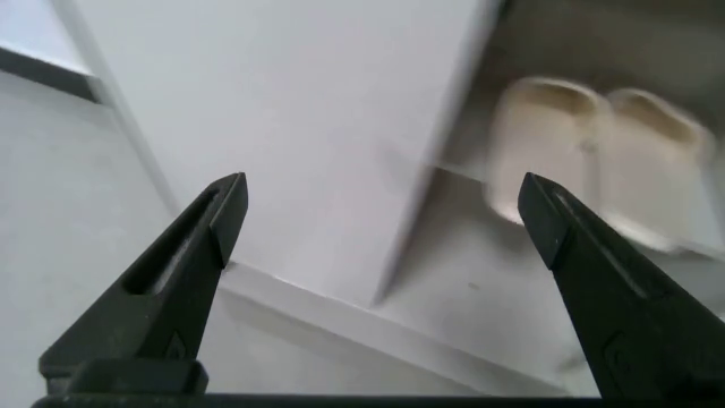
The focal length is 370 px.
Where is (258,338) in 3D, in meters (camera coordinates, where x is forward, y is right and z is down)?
(0.600, -0.166, 0.220)

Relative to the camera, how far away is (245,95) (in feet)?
0.871

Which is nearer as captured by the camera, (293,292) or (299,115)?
(299,115)

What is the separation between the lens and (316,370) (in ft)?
1.914

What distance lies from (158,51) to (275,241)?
0.230 metres

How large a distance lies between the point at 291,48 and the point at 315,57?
0.051 feet

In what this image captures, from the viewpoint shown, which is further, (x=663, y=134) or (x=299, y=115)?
(x=663, y=134)

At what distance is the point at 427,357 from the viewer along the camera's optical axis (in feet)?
1.965

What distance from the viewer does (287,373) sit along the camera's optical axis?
0.576 meters

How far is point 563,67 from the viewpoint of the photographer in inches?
17.43

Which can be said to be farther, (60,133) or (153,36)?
(60,133)

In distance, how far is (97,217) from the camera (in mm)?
687

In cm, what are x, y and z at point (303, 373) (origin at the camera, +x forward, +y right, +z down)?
(57.8, -9.0, 26.7)

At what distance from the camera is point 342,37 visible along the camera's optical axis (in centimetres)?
20.7

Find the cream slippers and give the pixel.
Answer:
[600,159]

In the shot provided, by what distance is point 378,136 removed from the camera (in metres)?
0.253

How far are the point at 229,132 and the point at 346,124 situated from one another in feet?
0.358

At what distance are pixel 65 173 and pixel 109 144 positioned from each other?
98mm
